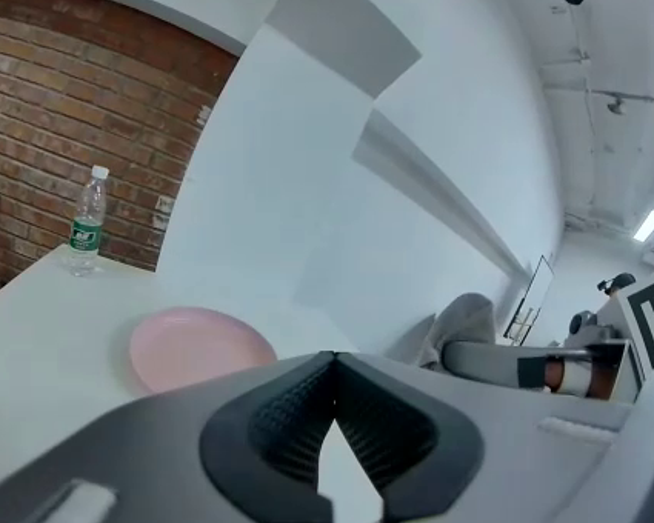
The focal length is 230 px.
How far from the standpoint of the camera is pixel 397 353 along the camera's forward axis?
1669 millimetres

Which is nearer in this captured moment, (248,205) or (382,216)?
(248,205)

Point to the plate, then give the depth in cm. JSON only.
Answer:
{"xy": [199, 345], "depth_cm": 39.5}

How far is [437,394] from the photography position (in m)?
0.07

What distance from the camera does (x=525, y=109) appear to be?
125.3 cm

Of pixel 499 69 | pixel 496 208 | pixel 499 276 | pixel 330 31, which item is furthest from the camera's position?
pixel 499 276

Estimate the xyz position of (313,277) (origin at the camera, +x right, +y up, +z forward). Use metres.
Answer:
(-0.062, -0.073, 1.035)

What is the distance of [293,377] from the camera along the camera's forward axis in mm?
90

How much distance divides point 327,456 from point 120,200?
0.84m

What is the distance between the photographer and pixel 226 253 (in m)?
0.61

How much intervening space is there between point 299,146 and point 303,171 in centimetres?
7.1

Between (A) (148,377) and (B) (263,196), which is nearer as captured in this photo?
(A) (148,377)

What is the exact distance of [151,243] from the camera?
0.66 m

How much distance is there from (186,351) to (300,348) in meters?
0.26

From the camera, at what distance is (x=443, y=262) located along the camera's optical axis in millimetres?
1537

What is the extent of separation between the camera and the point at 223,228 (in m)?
0.58

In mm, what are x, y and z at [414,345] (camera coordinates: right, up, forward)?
(704, -688, 1762)

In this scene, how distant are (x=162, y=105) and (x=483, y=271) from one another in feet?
8.47
